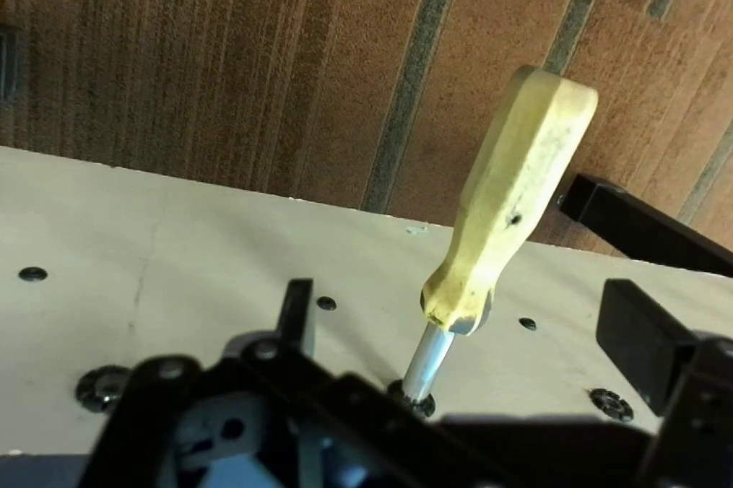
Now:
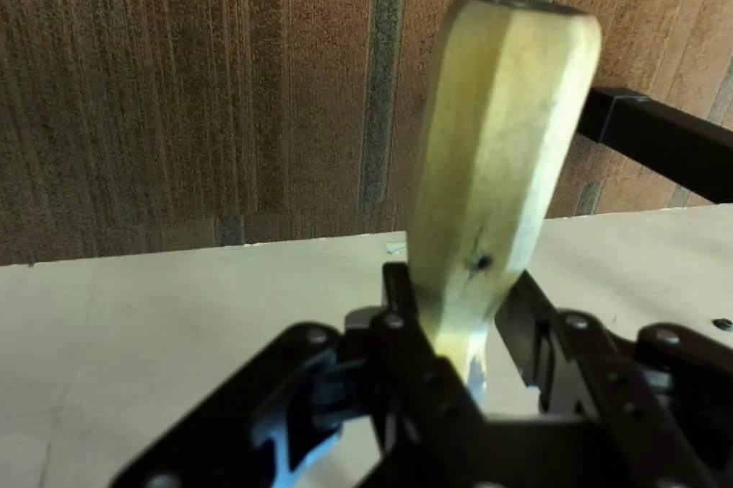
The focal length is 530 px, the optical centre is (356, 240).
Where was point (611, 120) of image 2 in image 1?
[592, 202]
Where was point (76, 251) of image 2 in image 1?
hidden
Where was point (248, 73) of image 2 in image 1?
[284, 89]
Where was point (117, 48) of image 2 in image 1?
[176, 39]
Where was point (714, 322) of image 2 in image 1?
hidden
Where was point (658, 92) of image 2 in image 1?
[634, 190]
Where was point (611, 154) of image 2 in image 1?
[585, 237]
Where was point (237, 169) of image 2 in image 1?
[253, 173]
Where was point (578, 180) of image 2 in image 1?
hidden
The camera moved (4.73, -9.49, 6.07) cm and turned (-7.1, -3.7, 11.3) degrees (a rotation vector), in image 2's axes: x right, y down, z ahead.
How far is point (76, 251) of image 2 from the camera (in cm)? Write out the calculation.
Match in image 1: hidden, so can't triangulate
Estimated depth ≈ 98.4 cm
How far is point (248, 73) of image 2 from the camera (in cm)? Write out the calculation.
Match in image 1: (284, 89)
Lens distortion: small
With the camera's turn undone = (284, 89) rotated by (7.1, 3.7, -11.3) degrees = (280, 32)
Parallax in y = 32 − 73 = -41 px
Pixels from centre = 32 − 240 = -208 px
Depth = (focal length × move down − pixels from centre × move ahead) ÷ parallax = (530 × (-9.49) − (-208) × 6.07) ÷ (-41) = (-5029.7 − (-1262.56)) ÷ (-41) = -3767.14 ÷ (-41) = 91.9 cm
